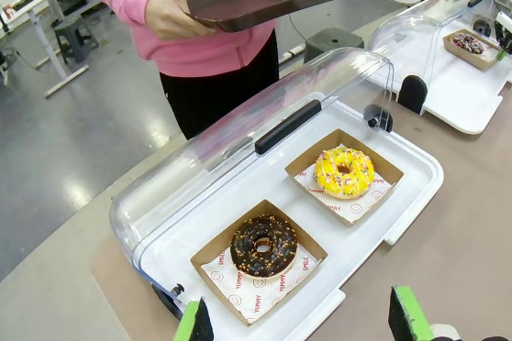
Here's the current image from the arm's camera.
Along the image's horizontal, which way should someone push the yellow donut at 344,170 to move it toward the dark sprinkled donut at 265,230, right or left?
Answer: left
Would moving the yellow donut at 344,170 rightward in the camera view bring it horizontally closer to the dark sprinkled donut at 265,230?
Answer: no
